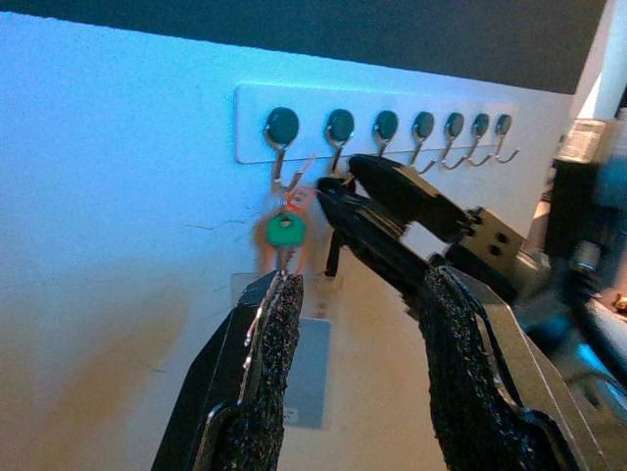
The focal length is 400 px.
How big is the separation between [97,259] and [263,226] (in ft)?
0.283

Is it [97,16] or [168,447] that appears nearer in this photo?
[168,447]

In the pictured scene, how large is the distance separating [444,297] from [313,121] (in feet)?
0.510

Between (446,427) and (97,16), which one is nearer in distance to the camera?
(446,427)

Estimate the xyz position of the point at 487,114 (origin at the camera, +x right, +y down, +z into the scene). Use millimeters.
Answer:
(144, -102, 337)

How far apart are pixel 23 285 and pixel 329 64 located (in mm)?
180

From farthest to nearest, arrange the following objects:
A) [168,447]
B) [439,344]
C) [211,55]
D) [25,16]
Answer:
[211,55], [25,16], [439,344], [168,447]

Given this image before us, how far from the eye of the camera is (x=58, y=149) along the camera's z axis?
0.154 m

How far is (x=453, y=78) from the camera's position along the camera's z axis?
29.0cm

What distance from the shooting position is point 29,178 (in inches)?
5.98

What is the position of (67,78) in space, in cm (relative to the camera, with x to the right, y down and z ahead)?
(-9.2, -5.8, 14.7)

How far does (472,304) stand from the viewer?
82 millimetres

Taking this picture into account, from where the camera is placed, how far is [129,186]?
17.6cm

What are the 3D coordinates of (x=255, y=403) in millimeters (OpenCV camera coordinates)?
(-11, 29, 69)

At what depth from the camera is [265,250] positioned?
0.238 meters

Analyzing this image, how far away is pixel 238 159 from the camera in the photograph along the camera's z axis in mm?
204

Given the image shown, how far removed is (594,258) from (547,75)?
0.292m

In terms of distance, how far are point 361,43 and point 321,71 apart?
0.102 ft

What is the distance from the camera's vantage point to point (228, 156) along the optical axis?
0.201 metres

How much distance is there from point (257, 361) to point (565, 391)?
53mm

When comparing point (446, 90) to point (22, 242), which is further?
point (446, 90)

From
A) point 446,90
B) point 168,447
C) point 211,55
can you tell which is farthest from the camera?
point 446,90

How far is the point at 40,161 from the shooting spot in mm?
152
